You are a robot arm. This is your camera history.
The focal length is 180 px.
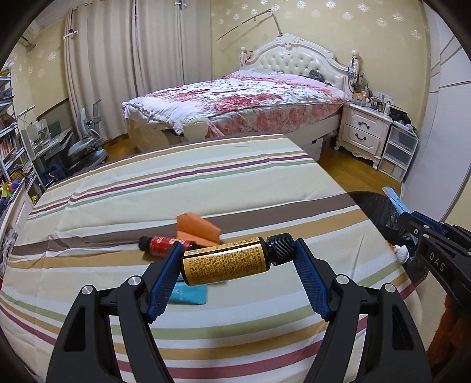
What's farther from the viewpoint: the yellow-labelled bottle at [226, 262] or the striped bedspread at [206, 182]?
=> The striped bedspread
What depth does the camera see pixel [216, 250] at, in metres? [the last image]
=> 0.104 meters
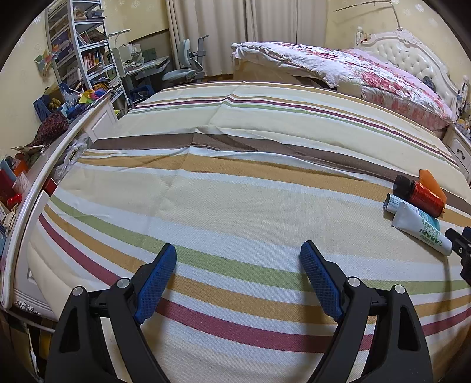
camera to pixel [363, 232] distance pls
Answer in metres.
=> 0.119 meters
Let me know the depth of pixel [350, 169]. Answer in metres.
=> 0.160 meters
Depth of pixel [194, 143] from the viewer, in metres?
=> 0.200 meters
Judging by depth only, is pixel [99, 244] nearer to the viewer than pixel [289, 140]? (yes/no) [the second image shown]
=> Yes
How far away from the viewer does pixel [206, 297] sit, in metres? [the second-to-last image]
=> 0.156 meters
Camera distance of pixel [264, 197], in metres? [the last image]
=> 0.147 meters
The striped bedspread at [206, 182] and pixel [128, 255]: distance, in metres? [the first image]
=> 0.167 meters
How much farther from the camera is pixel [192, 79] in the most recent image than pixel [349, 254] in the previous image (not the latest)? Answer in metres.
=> 1.661 meters
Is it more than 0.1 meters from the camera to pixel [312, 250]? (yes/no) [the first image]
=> Yes
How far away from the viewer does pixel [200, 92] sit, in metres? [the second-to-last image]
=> 1.065 meters
